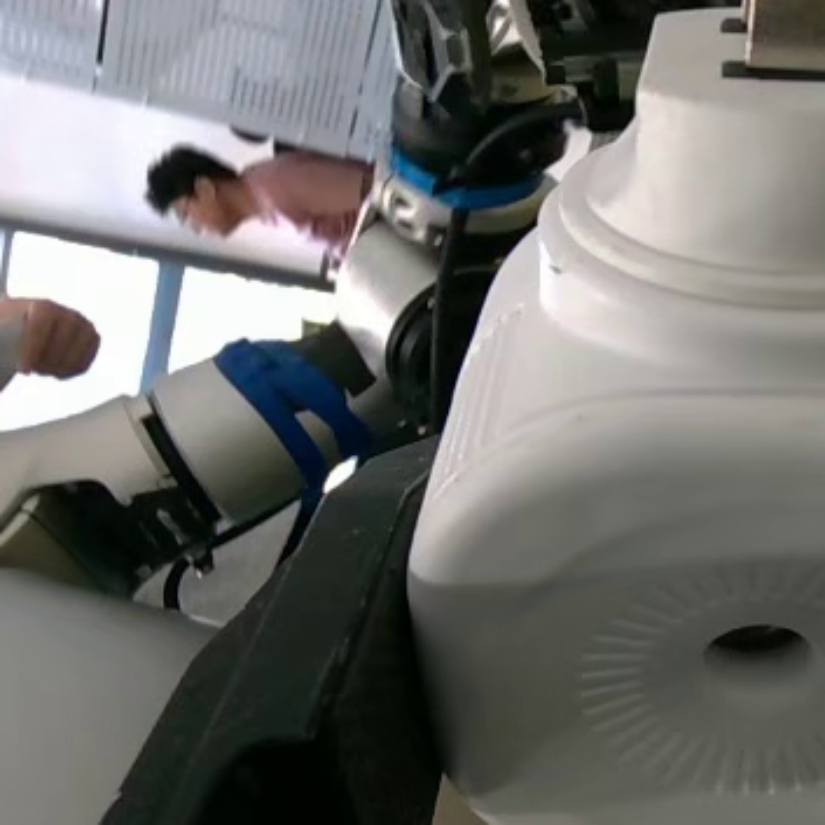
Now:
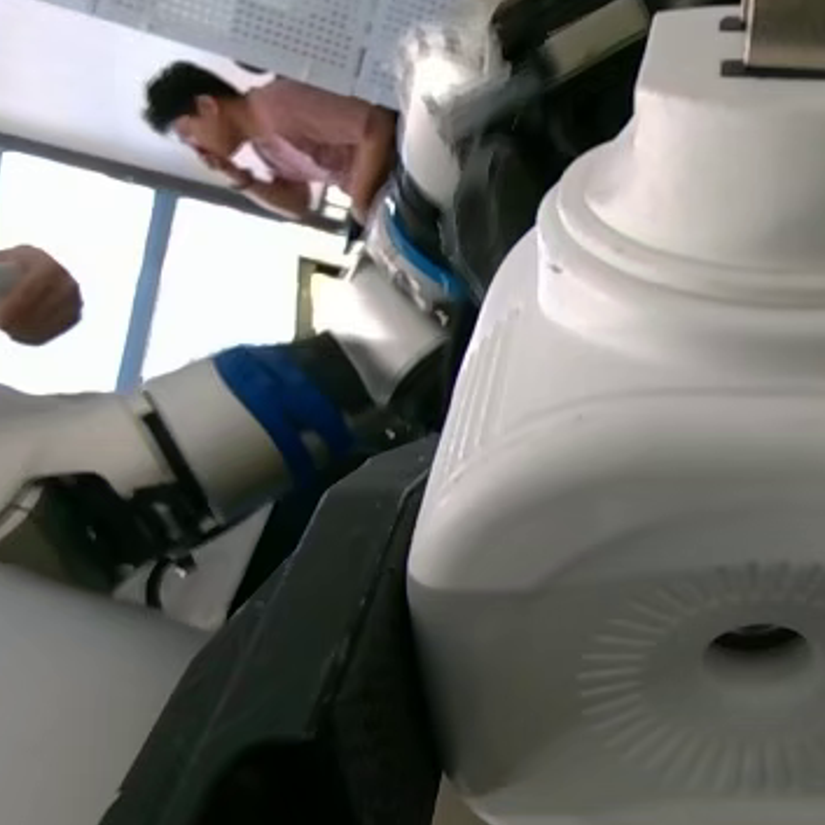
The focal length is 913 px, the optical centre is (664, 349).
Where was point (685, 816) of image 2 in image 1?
moved
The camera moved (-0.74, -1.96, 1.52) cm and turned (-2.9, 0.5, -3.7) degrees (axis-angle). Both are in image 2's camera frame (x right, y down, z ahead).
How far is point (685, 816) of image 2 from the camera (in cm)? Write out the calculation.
Same point in image 1: it moved, so can't triangulate
Estimated depth ≈ 8.3 cm
